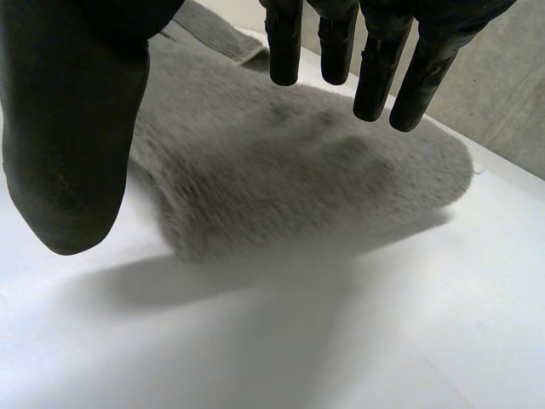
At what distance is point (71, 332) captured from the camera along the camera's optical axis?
0.161 m

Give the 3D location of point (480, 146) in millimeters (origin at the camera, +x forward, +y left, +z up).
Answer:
(583, -370, 96)

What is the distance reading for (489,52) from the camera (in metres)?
0.567

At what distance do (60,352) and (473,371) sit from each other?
0.225m

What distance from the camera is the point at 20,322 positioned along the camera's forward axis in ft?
0.522

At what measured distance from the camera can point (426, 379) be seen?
18.7 cm

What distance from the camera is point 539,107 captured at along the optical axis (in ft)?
1.729

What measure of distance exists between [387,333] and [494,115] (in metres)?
0.539

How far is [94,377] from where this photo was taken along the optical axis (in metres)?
0.150

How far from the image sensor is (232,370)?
0.544 feet

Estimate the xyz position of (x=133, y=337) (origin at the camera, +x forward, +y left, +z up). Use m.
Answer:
(0.167, 0.068, -0.068)

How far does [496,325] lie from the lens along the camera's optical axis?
22.8 cm

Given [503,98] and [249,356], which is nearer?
[249,356]

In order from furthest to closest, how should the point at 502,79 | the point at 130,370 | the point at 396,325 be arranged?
the point at 502,79, the point at 396,325, the point at 130,370

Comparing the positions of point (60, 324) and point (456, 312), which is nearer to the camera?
point (60, 324)

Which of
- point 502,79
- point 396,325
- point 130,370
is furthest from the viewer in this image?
point 502,79

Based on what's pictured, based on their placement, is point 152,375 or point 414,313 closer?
point 152,375

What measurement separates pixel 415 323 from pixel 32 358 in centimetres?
21.0

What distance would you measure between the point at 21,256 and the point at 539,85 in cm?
69.1

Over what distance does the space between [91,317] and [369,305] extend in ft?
0.529

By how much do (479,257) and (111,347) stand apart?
0.925ft

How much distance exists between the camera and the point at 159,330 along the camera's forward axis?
0.566 ft

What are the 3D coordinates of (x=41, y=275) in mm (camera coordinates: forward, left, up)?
(179, 123, -40)
